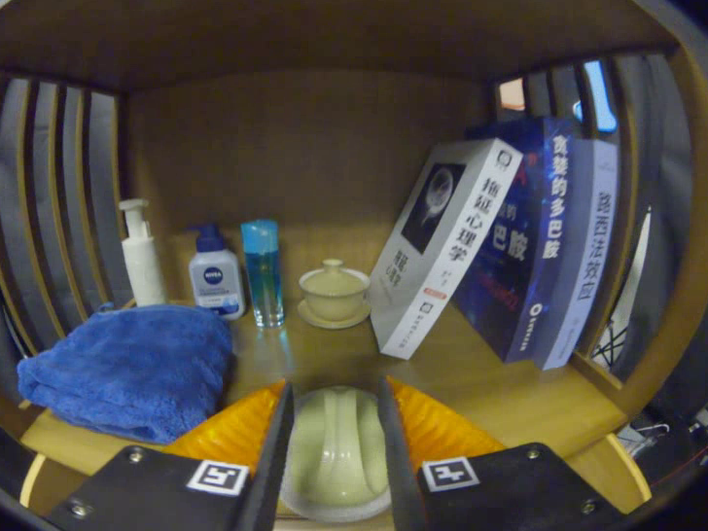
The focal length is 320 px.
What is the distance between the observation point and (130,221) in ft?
1.032

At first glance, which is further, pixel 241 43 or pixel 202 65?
pixel 202 65

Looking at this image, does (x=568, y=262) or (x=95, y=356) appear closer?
(x=95, y=356)

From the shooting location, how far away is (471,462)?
6.5 cm

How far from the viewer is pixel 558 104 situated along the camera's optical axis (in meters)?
0.259

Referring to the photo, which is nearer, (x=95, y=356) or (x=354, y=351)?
(x=95, y=356)

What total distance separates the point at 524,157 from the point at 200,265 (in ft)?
1.236

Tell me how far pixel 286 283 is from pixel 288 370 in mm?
185

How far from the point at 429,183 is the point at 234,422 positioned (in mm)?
354

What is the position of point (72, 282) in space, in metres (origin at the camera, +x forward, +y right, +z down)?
(0.248, -0.309, 0.022)

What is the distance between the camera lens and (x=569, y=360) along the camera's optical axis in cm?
27.1

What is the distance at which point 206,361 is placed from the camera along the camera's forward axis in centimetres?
23.1

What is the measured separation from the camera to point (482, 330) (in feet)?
1.139

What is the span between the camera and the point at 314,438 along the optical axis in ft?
0.513

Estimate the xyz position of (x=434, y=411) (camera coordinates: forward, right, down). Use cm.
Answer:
(10.7, 3.1, 6.4)

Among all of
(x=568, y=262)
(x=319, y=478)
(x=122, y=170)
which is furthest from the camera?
(x=122, y=170)

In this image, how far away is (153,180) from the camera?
37.7 cm

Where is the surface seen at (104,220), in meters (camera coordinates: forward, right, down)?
(0.336, -0.342, -0.071)

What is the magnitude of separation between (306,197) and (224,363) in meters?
0.270

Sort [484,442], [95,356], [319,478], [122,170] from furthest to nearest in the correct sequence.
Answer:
[122,170] > [95,356] > [319,478] > [484,442]

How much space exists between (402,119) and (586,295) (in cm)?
34.2

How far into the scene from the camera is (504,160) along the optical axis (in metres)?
0.248

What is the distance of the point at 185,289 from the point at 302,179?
0.865 feet
